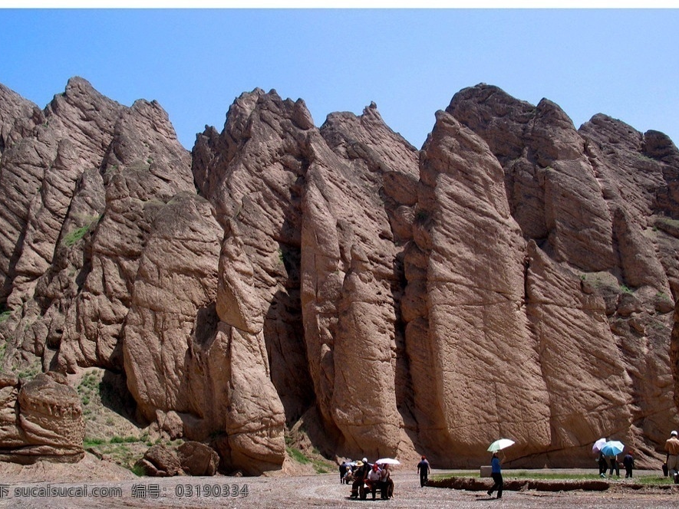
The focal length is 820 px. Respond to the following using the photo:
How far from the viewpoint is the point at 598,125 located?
2128 inches

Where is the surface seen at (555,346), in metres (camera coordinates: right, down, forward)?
(9.84, 4.17, 37.35)

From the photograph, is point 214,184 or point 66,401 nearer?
point 66,401

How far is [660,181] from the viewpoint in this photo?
49.3 meters

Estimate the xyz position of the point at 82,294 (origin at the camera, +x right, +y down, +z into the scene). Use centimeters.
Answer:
(-1243, 195, 3965)

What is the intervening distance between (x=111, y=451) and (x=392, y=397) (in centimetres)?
1225

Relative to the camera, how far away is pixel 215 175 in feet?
180

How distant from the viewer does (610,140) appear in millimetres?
52870

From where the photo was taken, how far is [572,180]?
1746 inches

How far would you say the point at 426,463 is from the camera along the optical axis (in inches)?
1074

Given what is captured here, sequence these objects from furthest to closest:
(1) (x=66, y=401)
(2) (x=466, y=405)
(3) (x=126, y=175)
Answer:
(3) (x=126, y=175) → (2) (x=466, y=405) → (1) (x=66, y=401)

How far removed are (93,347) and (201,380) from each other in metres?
6.13

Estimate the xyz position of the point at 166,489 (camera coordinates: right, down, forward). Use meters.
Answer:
(-5.45, 7.42, 25.87)

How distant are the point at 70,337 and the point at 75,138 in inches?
959

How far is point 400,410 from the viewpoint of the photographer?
125 ft

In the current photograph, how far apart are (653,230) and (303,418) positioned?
22604 mm

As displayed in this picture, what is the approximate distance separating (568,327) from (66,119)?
39433mm

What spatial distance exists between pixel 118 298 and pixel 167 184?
10933 mm

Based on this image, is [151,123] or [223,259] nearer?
[223,259]

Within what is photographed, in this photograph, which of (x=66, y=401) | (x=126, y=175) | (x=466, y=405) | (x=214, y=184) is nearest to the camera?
(x=66, y=401)

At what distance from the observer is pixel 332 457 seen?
3666 cm

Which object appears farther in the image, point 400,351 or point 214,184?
point 214,184

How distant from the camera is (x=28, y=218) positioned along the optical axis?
48.9 m
